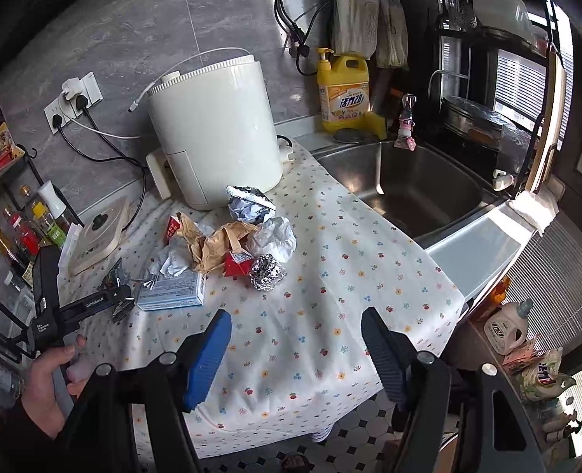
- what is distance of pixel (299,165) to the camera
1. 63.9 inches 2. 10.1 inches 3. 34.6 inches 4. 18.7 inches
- 4.
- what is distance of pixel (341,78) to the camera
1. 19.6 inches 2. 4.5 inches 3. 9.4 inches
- 1.
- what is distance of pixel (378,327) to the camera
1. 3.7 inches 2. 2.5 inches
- 1.
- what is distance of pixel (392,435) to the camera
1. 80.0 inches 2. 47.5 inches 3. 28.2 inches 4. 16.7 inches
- 3.
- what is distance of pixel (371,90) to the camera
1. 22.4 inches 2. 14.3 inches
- 1.
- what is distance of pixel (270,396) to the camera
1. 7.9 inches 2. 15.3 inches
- 1.
